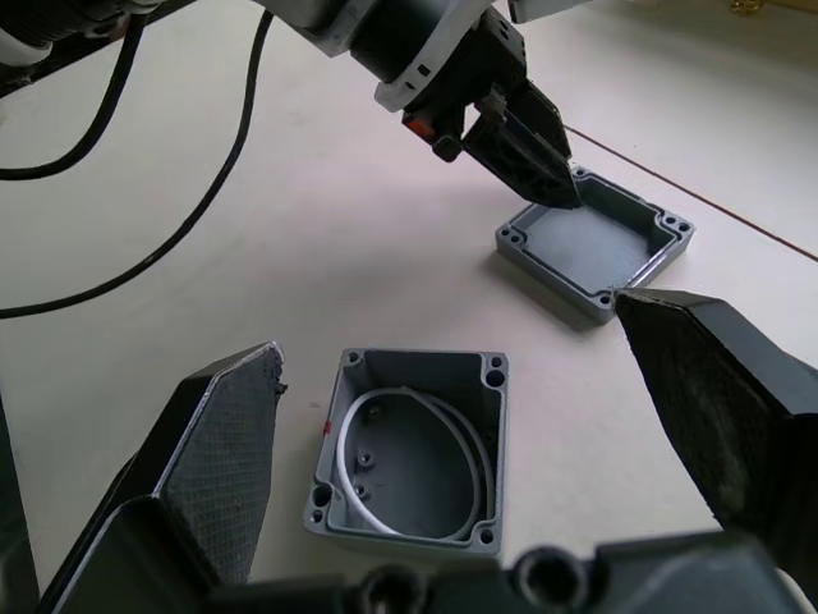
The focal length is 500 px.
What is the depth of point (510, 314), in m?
0.262
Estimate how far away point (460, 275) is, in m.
0.282
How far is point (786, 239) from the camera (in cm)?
26.7
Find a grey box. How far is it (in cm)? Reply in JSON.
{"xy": [407, 466], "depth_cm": 22.0}
